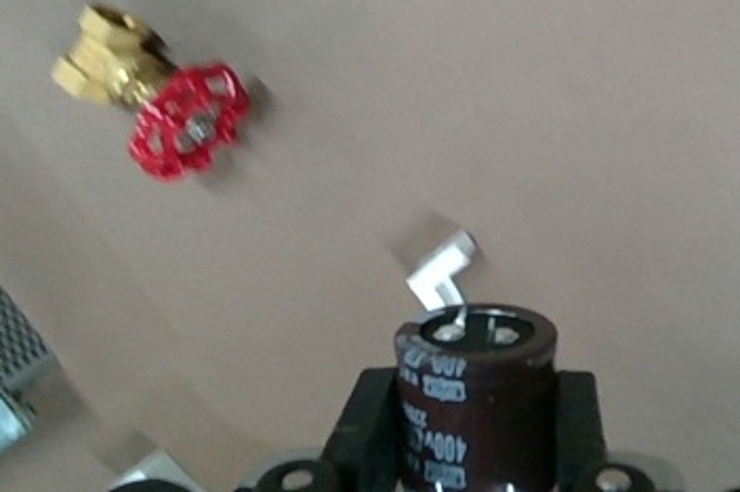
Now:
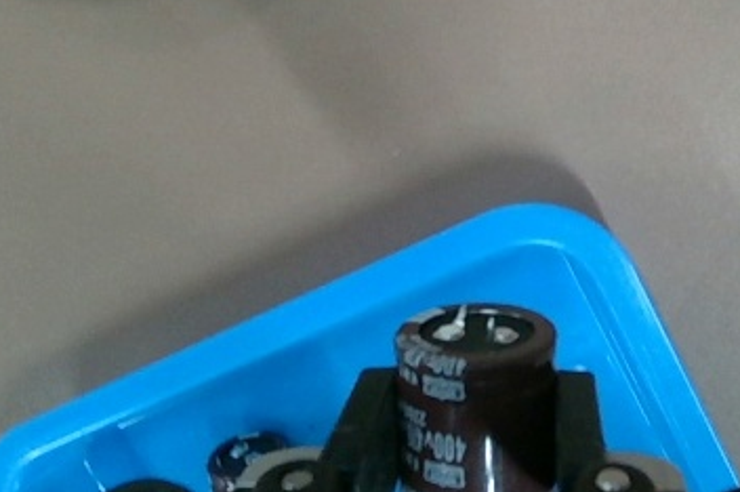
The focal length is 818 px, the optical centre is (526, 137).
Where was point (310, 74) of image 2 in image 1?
out of view
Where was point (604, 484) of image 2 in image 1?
on the gripper
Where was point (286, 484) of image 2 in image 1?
on the gripper
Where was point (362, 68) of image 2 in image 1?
out of view
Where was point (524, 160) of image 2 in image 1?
out of view
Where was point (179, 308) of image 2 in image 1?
out of view
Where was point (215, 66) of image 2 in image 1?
out of view
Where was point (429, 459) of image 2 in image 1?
moved
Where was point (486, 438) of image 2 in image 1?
moved
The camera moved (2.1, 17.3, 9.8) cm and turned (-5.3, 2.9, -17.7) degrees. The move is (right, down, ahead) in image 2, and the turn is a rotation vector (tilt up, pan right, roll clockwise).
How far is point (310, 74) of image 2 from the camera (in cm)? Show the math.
Match in image 1: out of view, so can't triangulate
Estimated depth ≈ 28.7 cm
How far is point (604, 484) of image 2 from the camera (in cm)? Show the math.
Match in image 1: it moves with the camera, so can't triangulate
Estimated depth ≈ 11.7 cm
